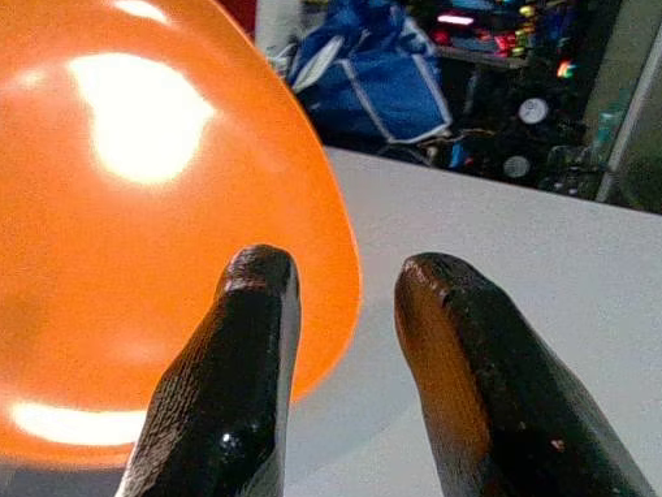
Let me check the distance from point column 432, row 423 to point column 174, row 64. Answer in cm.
24.1cm
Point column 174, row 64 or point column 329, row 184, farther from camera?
point column 329, row 184
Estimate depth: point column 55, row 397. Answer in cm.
21.3cm
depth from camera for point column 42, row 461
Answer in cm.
20.1cm
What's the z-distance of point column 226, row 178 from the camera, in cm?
27.9cm
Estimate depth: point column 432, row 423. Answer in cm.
8.5cm
